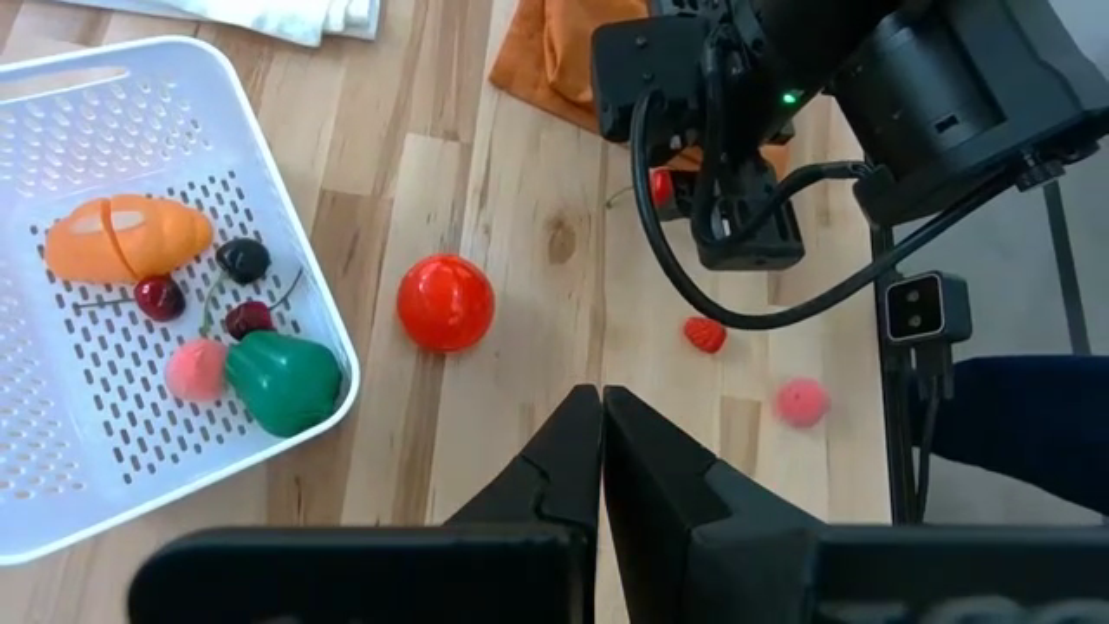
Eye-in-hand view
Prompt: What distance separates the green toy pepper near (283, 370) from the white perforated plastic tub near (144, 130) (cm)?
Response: About 14.8 centimetres.

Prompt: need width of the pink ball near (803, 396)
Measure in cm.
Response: About 3.2 centimetres.

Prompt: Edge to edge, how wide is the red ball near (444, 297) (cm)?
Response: About 5.3 centimetres.

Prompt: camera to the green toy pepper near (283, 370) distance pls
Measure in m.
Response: About 0.271 metres.

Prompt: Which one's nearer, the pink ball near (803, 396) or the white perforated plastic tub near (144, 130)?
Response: The white perforated plastic tub.

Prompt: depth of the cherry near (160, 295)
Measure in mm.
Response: About 286 millimetres.

